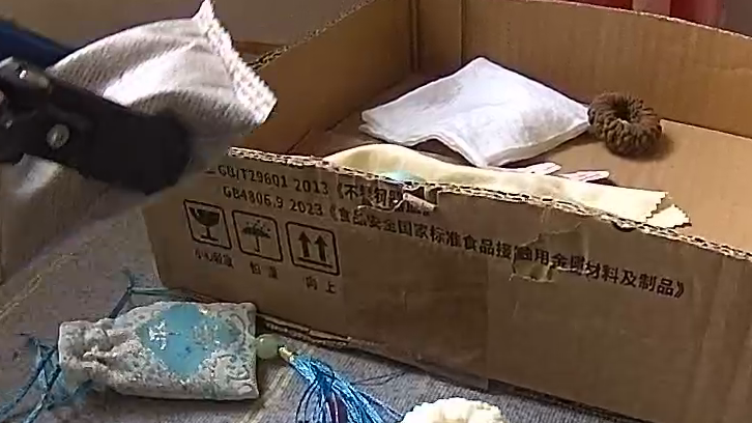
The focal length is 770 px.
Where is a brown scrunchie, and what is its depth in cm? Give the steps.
Location: (626, 119)
Edge pixels: (597, 97), (655, 154)
Apparent size = √((655 - 597)² + (154 - 97)²) = 81 px
Actual size ≈ 4.3 cm
Depth = focal length × actual size / apparent size = 770 × 4.3 / 81 = 40.9 cm
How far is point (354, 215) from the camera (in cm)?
25.2
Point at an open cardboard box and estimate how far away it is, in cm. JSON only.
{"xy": [684, 287], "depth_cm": 21.8}
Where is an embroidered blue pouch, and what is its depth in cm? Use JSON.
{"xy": [161, 345], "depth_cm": 26.8}
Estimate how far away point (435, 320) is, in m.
0.27
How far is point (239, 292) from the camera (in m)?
0.30
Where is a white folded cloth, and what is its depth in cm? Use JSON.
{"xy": [476, 116], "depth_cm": 39.3}
